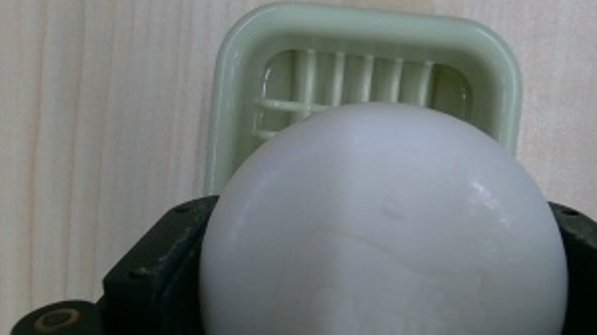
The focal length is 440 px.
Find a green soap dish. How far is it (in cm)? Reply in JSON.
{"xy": [312, 58], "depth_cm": 13.2}
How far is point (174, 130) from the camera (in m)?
0.155
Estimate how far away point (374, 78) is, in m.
0.133
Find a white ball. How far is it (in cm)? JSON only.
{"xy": [386, 262], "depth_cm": 6.7}
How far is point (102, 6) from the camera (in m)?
0.152
